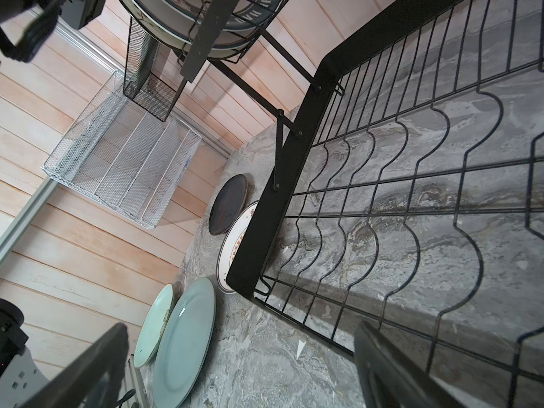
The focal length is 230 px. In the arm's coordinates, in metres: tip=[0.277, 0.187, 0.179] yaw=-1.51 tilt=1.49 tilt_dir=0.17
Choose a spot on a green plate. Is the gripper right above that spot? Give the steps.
Green plate: at (188, 332)
Spot straight below the gripper: below the picture
Offset right in the picture ≈ -0.363 m
Offset up in the picture ≈ 0.205 m
Picture right, in the arm's axes = (cos(yaw), sin(yaw)) = (cos(-1.51), sin(-1.51)) = (0.061, -0.998)
Picture up, in the arm's axes = (-sin(yaw), cos(yaw)) = (0.998, 0.061)
Move = offset right * picture right + offset up * picture up = -0.363 * (0.061, -0.998) + 0.205 * (0.998, 0.061) = (0.182, 0.375) m
Goal = tip + move = (0.277, 0.187) + (0.182, 0.375) = (0.459, 0.562) m
Length of the move = sqrt(0.182^2 + 0.375^2) = 0.417 m
Lined up (within 0.02 m)? 0.417 >= 0.02, so no
